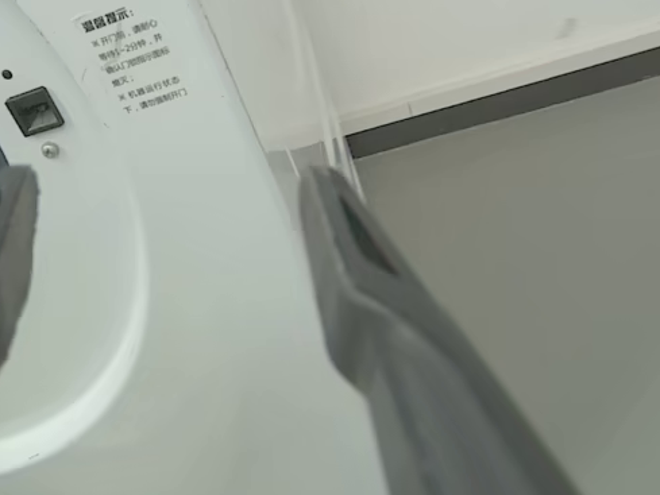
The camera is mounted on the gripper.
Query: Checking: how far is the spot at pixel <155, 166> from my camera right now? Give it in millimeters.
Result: Approx. 295 millimeters
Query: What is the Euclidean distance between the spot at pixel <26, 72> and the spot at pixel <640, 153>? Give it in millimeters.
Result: Approx. 775 millimeters
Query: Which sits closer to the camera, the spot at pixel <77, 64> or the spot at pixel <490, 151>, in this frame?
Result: The spot at pixel <77, 64>
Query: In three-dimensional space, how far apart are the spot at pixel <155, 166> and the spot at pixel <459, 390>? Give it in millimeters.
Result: Approx. 241 millimeters
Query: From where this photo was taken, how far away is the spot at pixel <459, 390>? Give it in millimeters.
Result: Approx. 78 millimeters
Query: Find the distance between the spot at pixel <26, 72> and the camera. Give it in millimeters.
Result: Approx. 277 millimeters
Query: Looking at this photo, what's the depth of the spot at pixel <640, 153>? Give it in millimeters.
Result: Approx. 875 millimeters
